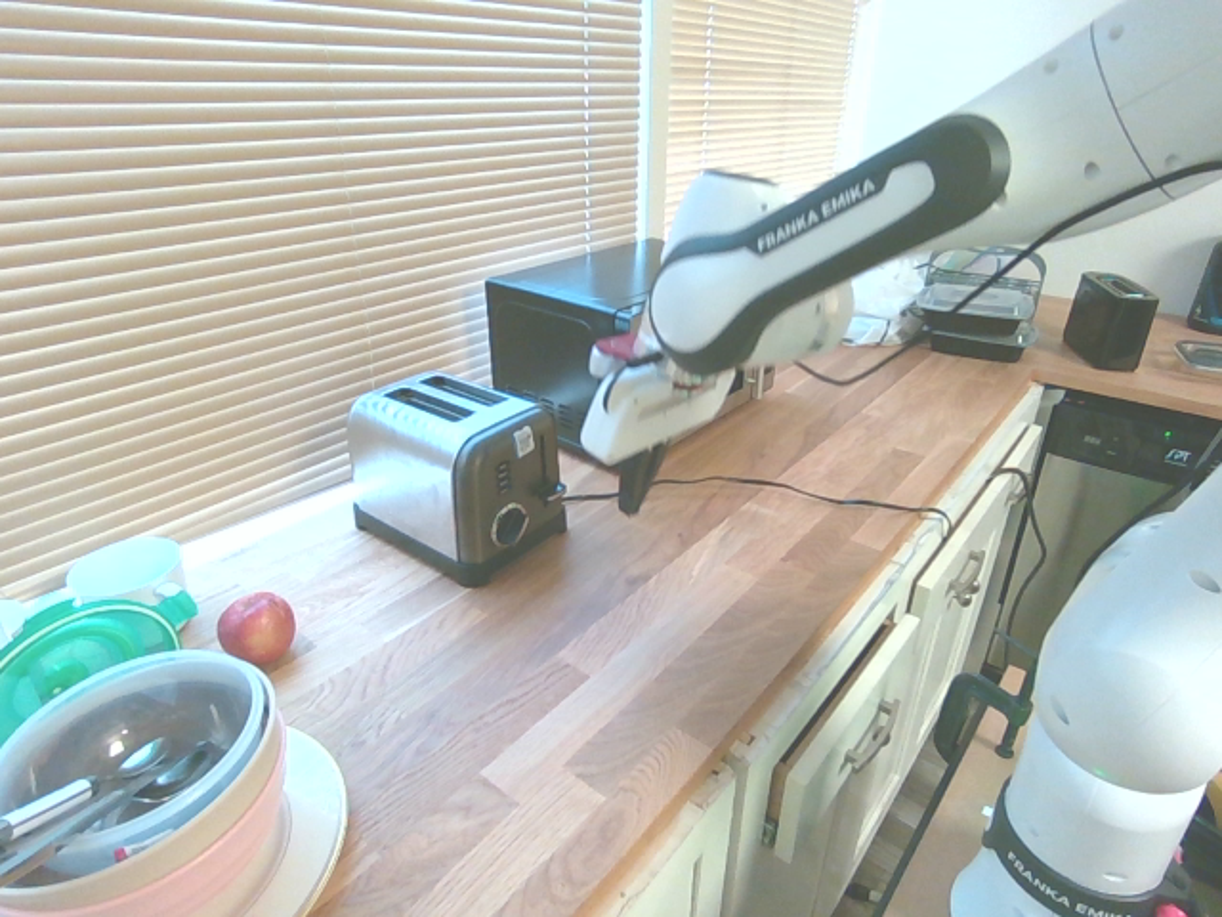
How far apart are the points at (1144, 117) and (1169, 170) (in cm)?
4.1
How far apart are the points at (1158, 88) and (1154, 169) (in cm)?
4.6
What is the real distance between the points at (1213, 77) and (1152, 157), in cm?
4.4
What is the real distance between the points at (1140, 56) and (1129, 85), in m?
0.01
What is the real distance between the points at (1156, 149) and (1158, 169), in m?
0.01
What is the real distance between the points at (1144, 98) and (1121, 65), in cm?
2.1
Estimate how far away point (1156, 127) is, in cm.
40.3
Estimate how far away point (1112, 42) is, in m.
0.40
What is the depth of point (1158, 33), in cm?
38.8
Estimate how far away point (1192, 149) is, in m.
0.41
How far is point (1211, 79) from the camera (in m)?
0.38
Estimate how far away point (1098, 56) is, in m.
0.41
